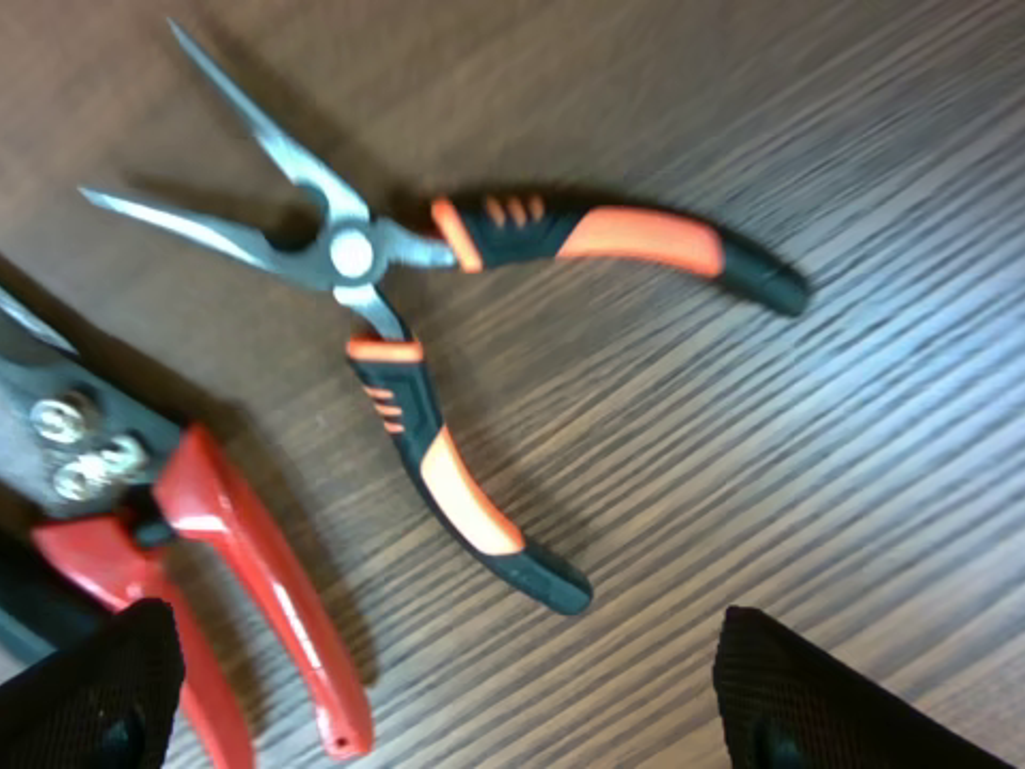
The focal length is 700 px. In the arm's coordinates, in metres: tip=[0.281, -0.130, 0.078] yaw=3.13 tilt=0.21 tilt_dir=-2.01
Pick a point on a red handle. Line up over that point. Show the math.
Red handle: at (208, 500)
Where the gripper would land: (419, 456)
Offset right in the image ~ -0.052 m
Offset up in the image ~ -0.012 m
Image right, in the arm's axes = (cos(yaw), sin(yaw)) = (cos(3.13), sin(3.13)) = (-1.000, 0.012)
Image up, in the arm's axes = (-sin(yaw), cos(yaw)) = (-0.012, -1.000)
Move = offset right * image right + offset up * image up = -0.052 * (-1.000, 0.012) + (-0.012) * (-0.012, -1.000) = (0.052, 0.011) m
Goal = tip + move = (0.281, -0.130) + (0.052, 0.011) = (0.333, -0.119) m
Distance to move = sqrt(0.052**2 + 0.011**2) = 0.053 m
Lined up before the move (within 0.02 m)? 0.053 >= 0.02, so no
